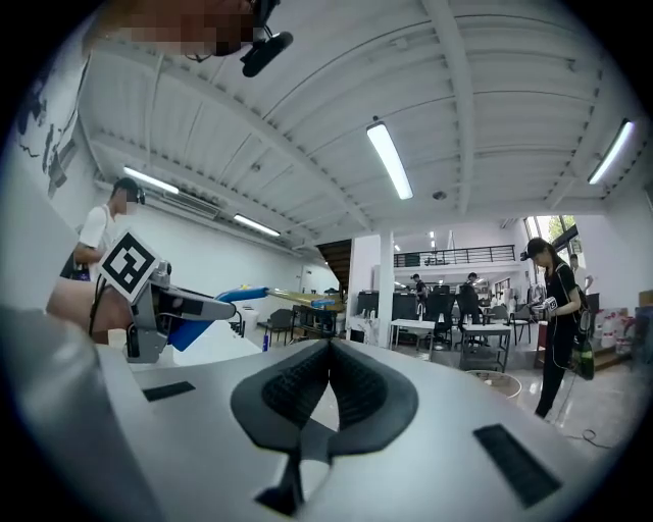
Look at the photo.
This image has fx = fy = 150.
Q: please estimate depth for pixel (388,314)
Roughly is fine.
A: 10 ft.
Q: For this image, determine the depth of pixel (418,142). Roughly is fine.
A: 5 ft.
Q: Now find how far pixel (418,142) is from pixel (375,323). Roughly is fine.
A: 10 ft.
Q: Camera-to-pixel (245,306) range? Roughly is fine.
A: 16 ft.
Q: the depth at pixel (375,323)? Roughly is fine.
A: 9 ft.
Q: So how far is pixel (419,137) from pixel (322,328)? Roughly is fine.
A: 13 ft.
